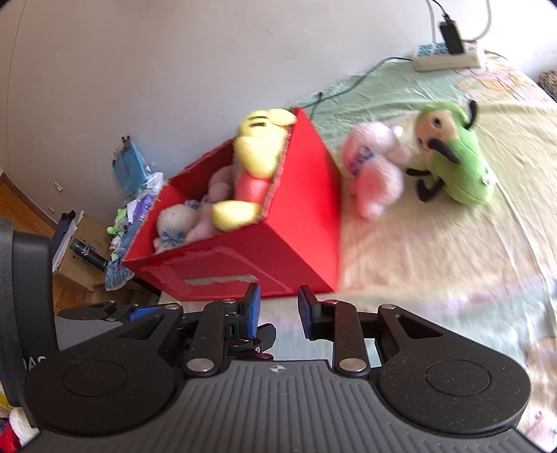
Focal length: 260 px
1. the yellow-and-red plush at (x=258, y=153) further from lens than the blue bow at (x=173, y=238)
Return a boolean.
False
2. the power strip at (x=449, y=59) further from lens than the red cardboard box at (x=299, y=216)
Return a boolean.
True
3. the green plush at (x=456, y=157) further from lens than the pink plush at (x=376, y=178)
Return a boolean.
False
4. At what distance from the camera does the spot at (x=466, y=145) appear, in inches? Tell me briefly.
The depth of the spot at (x=466, y=145) is 7.8 in.
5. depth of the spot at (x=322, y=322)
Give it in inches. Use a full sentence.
From where the picture was taken, the spot at (x=322, y=322) is about 3.7 in away.
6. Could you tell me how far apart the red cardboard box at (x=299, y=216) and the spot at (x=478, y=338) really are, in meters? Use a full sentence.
Taking depth into account, the red cardboard box at (x=299, y=216) and the spot at (x=478, y=338) are 0.197 m apart.
